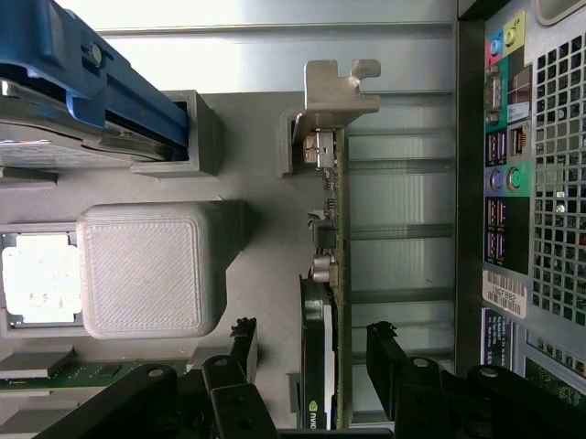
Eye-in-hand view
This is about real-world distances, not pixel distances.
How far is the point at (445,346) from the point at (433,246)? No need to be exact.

about 6 cm

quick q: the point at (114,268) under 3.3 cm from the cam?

no

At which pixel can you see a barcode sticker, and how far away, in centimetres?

(504,295), 19 cm

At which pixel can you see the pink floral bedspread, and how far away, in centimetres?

no pink floral bedspread in this image

